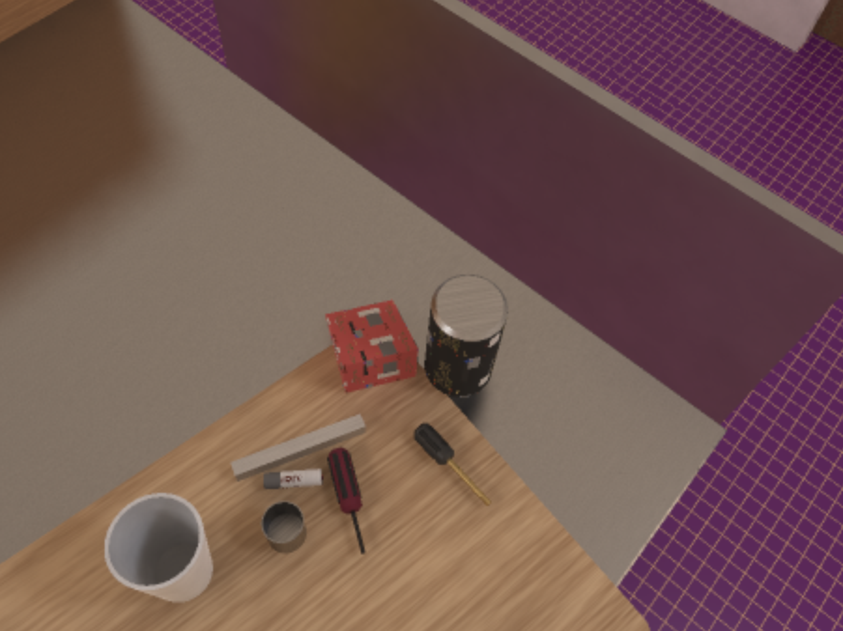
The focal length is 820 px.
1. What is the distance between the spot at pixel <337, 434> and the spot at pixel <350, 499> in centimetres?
6.3
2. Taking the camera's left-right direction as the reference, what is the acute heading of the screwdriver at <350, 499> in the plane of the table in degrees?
73
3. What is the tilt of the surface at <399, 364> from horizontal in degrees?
90
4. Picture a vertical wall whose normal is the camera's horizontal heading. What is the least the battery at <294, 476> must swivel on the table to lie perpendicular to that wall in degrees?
80
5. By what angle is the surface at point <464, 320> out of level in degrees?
0
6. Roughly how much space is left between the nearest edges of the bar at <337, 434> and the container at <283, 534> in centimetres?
4.3
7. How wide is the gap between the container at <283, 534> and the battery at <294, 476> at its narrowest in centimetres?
2.1
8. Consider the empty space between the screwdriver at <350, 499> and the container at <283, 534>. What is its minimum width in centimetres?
3.2
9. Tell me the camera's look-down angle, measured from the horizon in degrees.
60
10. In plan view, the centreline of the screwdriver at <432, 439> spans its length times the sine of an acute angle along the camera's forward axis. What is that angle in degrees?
49
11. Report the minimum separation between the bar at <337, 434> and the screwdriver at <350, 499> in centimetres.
0.9
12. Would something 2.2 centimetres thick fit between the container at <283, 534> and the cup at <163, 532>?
Yes.
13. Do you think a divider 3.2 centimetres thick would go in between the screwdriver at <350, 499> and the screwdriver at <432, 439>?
Yes.
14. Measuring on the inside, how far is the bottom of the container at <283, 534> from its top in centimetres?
3.1
